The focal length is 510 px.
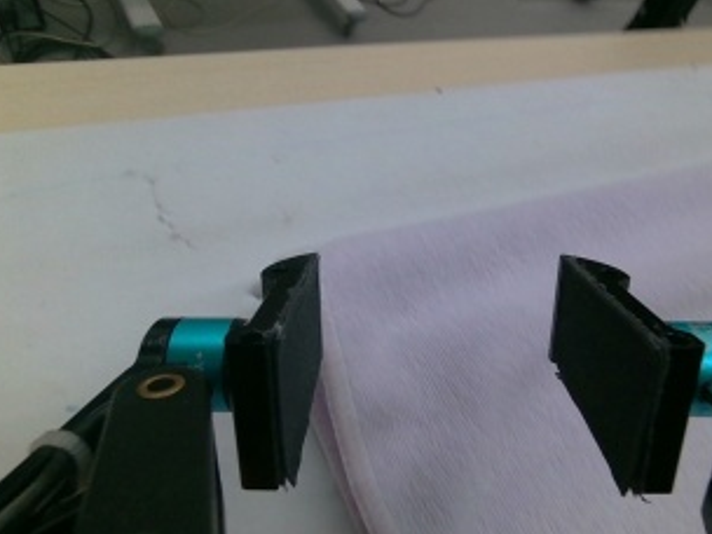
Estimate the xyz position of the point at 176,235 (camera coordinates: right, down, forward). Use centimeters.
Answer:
(-6.0, -1.1, 17.5)

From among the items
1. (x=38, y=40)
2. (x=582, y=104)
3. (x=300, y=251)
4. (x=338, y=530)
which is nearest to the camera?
(x=338, y=530)

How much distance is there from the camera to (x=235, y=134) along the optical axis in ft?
0.690

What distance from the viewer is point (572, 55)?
12.74 inches

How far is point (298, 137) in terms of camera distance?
8.48 inches

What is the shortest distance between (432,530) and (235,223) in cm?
11.6

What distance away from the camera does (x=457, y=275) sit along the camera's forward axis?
183mm

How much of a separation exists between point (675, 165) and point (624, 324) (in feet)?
0.720

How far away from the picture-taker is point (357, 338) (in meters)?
0.161

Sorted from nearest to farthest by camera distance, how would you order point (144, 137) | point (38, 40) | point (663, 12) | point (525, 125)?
point (144, 137), point (525, 125), point (663, 12), point (38, 40)

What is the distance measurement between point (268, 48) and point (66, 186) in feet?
4.432

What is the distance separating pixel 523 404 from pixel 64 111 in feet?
0.670

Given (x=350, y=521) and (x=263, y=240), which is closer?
(x=350, y=521)

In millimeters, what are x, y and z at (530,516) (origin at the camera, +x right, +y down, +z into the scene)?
(48, 68, 135)

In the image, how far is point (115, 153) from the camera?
19.3 cm

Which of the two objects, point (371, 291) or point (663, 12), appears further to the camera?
point (663, 12)

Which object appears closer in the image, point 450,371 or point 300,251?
point 450,371

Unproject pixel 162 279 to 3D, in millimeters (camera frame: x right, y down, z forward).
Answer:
(-60, 4, 163)

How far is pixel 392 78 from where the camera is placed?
26.6 cm

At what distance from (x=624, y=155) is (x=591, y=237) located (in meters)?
0.070

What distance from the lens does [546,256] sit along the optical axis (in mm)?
195

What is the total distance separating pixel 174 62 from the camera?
0.253m

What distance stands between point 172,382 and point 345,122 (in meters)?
0.177
